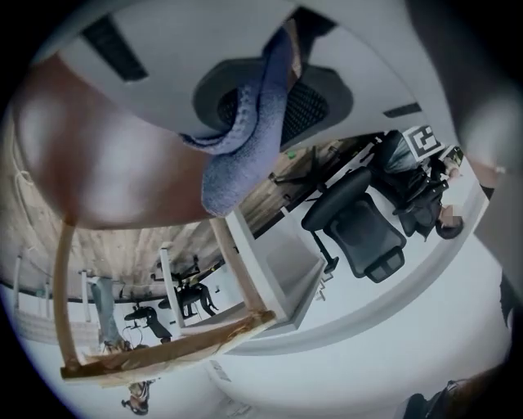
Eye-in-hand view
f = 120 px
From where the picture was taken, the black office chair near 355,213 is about 35 in away.
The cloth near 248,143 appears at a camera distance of 3 in.
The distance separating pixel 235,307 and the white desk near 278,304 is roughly 39 in.
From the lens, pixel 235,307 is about 39 in away.
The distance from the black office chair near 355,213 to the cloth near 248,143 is 43 in.
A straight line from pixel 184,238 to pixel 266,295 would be 37 in long.
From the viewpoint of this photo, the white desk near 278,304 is 12 in away.
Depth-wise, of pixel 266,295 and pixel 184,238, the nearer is pixel 266,295.
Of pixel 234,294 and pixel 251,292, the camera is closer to pixel 251,292.
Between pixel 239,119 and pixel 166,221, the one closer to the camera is pixel 239,119.
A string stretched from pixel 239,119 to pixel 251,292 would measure 10 in.
